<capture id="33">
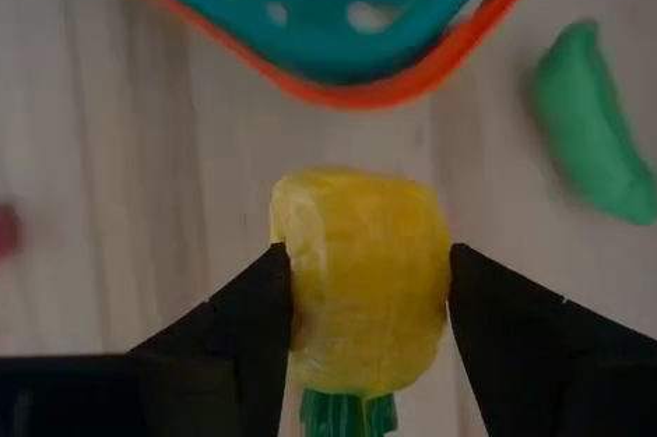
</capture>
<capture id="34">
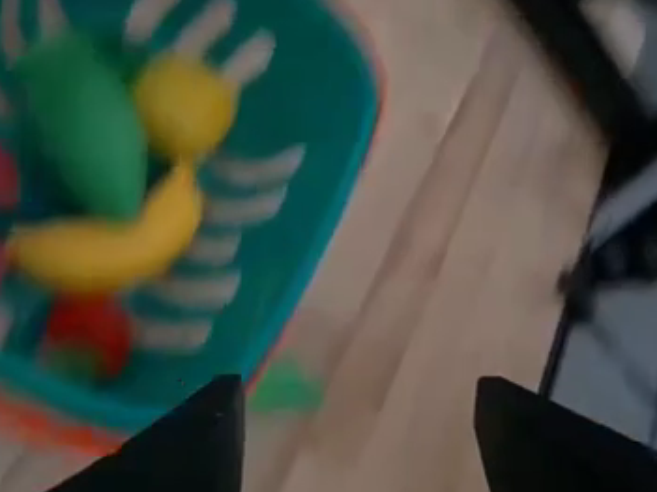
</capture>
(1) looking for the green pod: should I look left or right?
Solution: left
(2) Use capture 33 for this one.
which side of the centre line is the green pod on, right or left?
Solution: right
